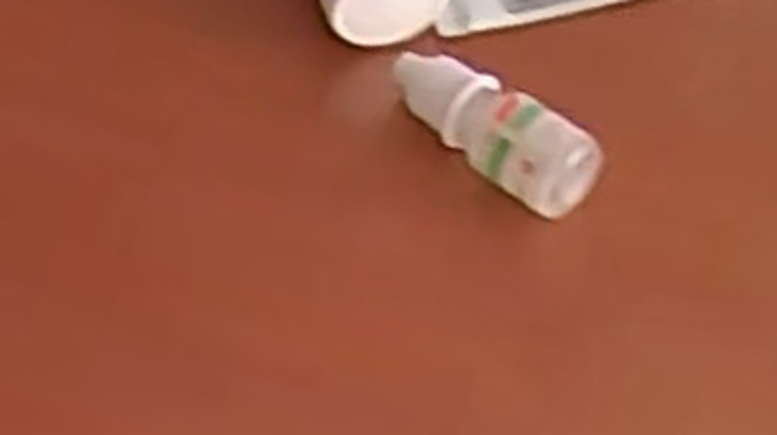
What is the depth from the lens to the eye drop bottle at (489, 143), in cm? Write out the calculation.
Opposite edges: (395, 64), (590, 194)
Actual span across the line of sight ≈ 5.6 cm
Span in pixels = √((590 - 395)² + (194 - 64)²) = 234 px
Focal length ≈ 1470 px
Depth = focal length · actual span / span in pixels = 1470 · 5.6 / 234 = 35.2 cm
